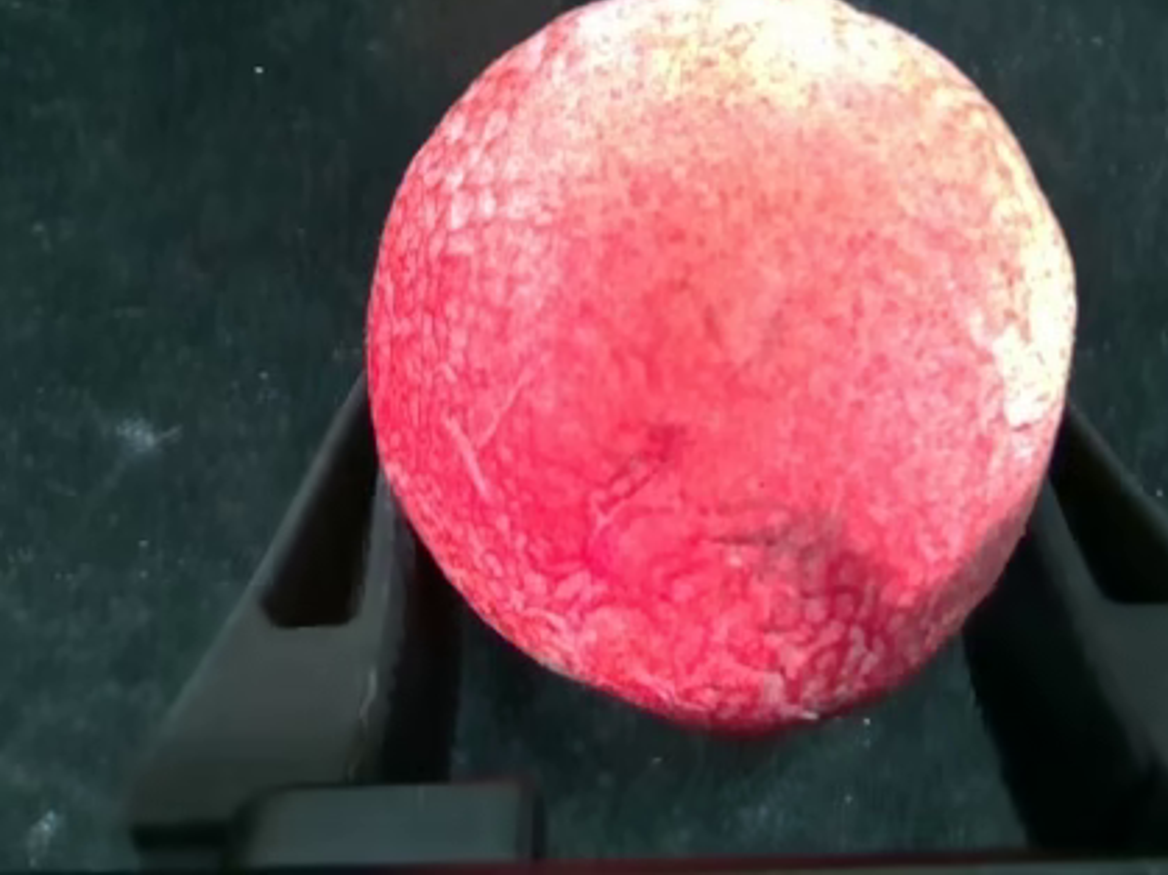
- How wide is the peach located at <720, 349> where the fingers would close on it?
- Somewhere near 2.2 in.
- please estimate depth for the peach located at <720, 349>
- 2.5 in from the camera.
